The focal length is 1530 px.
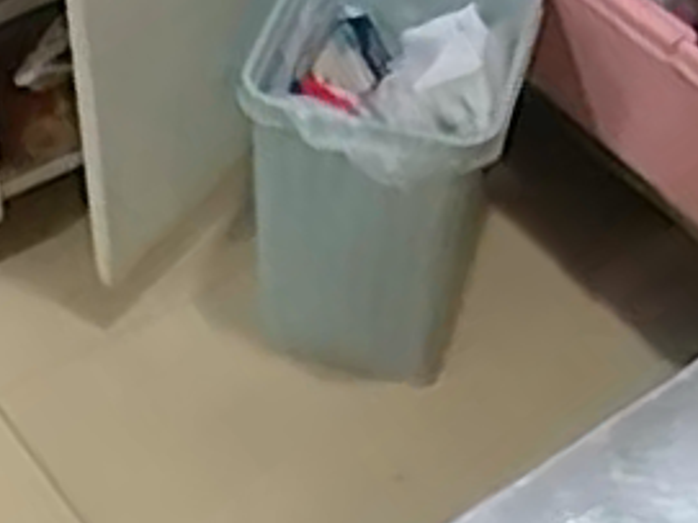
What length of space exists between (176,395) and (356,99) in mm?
321

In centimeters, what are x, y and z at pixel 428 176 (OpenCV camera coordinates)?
(6.2, -6.7, 120.1)

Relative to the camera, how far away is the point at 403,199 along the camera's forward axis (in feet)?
4.049

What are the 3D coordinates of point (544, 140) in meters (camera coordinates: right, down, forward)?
(0.190, -0.118, 1.490)

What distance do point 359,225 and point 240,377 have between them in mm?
220

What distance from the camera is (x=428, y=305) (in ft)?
4.362

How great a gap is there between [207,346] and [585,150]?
1.325 ft

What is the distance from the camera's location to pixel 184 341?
1.465 meters

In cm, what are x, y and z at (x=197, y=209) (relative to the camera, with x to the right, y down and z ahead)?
(-14.8, -5.0, 149.0)

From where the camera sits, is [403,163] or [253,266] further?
[253,266]

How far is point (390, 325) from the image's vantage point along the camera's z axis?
1375 millimetres

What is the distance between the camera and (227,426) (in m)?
1.402

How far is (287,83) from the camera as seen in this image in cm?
130.4

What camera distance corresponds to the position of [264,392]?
1427 millimetres

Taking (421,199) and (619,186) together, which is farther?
(619,186)

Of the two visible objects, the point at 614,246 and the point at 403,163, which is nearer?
the point at 403,163

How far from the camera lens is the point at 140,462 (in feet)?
4.492

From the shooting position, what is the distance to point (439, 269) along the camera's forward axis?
4.205 ft

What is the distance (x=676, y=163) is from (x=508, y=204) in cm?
25.2

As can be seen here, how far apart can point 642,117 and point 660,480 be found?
3.372 ft

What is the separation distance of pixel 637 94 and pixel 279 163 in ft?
1.060
